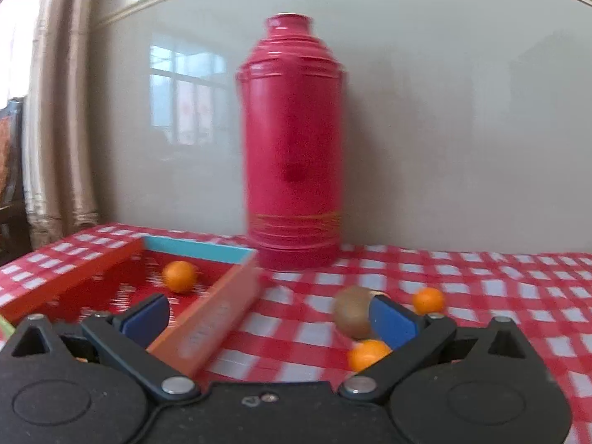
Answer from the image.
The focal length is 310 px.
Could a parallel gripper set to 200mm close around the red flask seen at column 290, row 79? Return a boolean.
True
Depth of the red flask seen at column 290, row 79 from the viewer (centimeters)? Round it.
Approx. 33cm
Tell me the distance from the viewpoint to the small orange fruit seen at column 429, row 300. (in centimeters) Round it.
Approx. 29cm
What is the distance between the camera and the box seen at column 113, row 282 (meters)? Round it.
Approx. 0.35m
